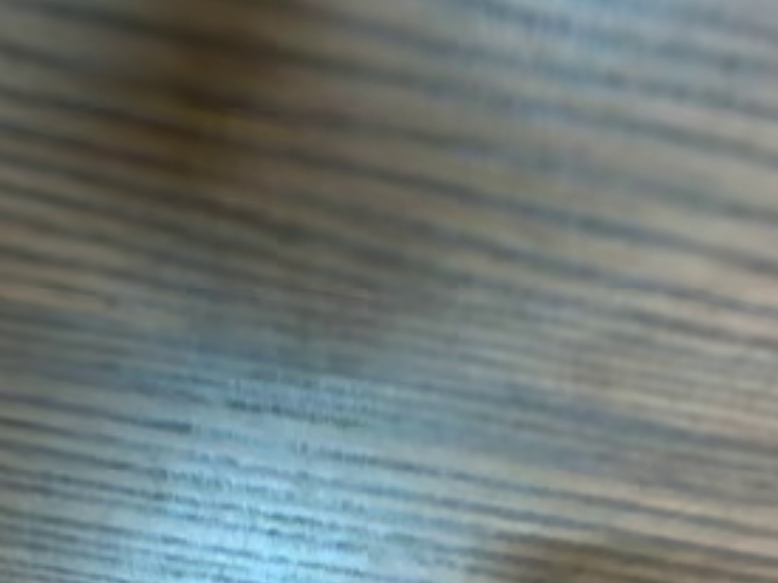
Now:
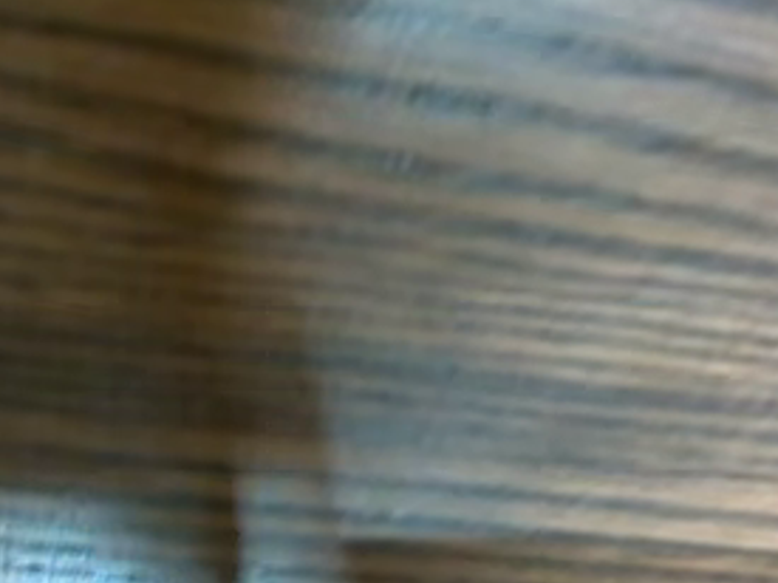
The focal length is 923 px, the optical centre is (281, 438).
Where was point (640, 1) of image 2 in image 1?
[752, 170]
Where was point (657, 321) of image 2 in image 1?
[746, 388]
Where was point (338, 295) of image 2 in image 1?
[516, 355]
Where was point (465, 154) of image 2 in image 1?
[617, 264]
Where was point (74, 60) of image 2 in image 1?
[359, 189]
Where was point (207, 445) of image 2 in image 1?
[409, 453]
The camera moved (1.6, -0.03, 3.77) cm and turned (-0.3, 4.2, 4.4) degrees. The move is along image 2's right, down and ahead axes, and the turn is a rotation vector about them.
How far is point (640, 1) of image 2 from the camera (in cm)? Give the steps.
Match in image 1: (752, 170)
Lens distortion: small
Corrected for the turn = (752, 170) rotated by (0.3, -4.2, -4.4) degrees = (649, 142)
Parallax in y = 142 - 1 = 141 px
Pixels from centre = 142 - 438 = -296 px
Depth = (focal length * move down - pixels from centre * move ahead) / parallax = (923 * (-0.03) - (-296) * 3.77) / 141 = (-27.69 - (-1115.92)) / 141 = 1088.23 / 141 = 7.7 cm
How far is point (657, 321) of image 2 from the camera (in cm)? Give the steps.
Match in image 1: (746, 388)
Lens distortion: small
Corrected for the turn = (746, 388) rotated by (0.3, -4.2, -4.4) degrees = (659, 353)
Parallax in y = 353 - 321 = 32 px
Pixels from centre = 353 - 438 = -85 px
Depth = (focal length * move down - pixels from centre * move ahead) / parallax = (923 * (-0.03) - (-85) * 3.77) / 32 = (-27.69 - (-320.45)) / 32 = 292.76 / 32 = 9.1 cm
